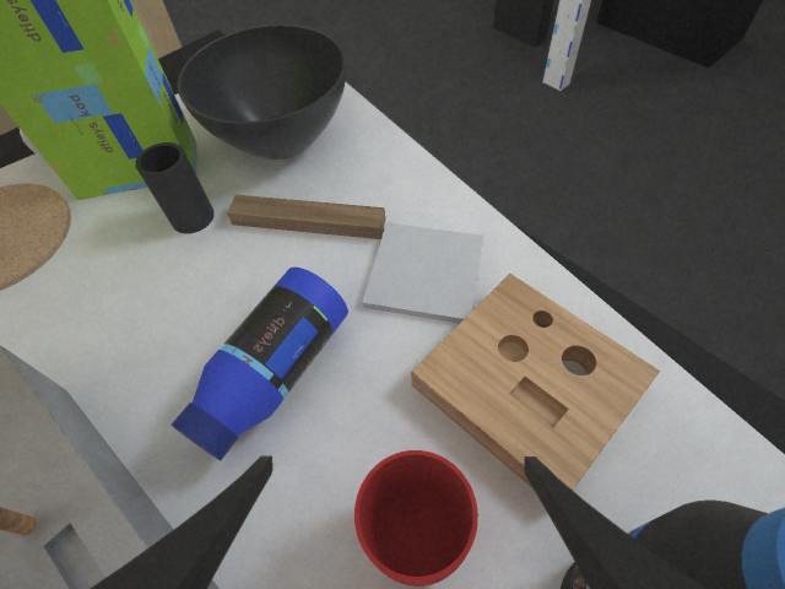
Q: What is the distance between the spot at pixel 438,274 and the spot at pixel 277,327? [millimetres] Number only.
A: 108
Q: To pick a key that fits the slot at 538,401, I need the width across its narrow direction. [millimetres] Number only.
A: 14
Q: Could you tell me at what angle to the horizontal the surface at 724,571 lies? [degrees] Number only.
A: 70
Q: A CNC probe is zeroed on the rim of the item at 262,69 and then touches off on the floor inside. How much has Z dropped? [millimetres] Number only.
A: 57
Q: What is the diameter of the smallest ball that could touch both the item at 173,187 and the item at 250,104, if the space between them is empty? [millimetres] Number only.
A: 25
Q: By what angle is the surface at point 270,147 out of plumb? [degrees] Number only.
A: 31
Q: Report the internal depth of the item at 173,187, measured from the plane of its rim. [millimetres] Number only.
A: 50
